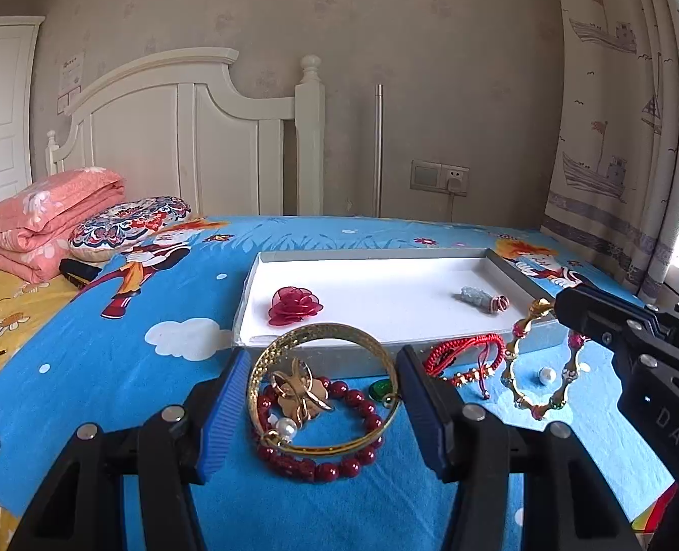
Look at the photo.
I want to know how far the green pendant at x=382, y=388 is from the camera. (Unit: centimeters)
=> 19.6 centimeters
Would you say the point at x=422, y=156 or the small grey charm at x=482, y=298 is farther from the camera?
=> the point at x=422, y=156
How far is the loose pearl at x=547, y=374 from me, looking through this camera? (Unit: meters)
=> 0.197 meters
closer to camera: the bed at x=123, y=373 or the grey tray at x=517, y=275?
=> the bed
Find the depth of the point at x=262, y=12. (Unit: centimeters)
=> 73.2 centimeters
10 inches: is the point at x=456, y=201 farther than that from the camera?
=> yes
